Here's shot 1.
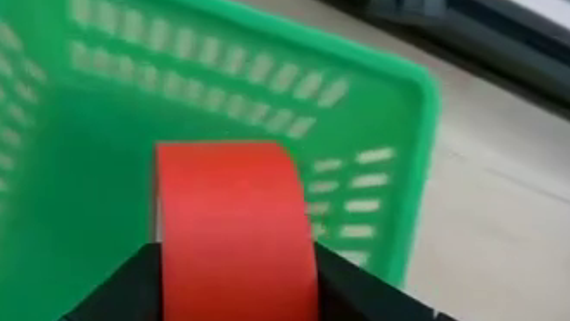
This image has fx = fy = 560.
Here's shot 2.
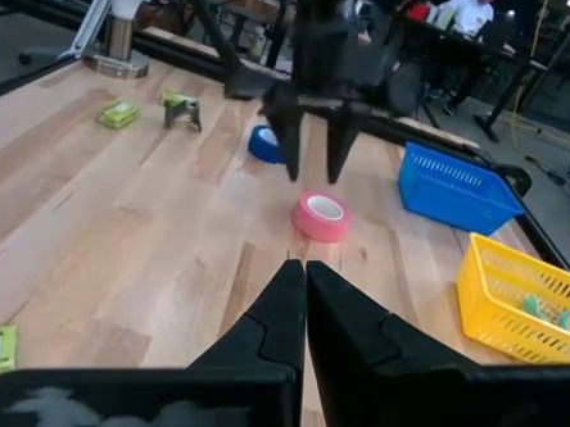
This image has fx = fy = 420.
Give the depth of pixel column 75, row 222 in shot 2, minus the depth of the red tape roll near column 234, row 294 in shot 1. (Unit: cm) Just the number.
26.2
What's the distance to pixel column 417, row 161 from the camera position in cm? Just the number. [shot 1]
14.1
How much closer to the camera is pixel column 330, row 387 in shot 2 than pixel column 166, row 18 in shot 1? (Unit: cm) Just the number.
5.3
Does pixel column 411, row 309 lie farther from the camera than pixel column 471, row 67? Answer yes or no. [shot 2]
no
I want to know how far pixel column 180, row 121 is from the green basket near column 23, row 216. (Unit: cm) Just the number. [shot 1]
5.8
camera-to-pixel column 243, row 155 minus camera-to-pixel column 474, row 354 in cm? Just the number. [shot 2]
15.8
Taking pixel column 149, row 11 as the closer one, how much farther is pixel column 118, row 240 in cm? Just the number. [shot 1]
3.6
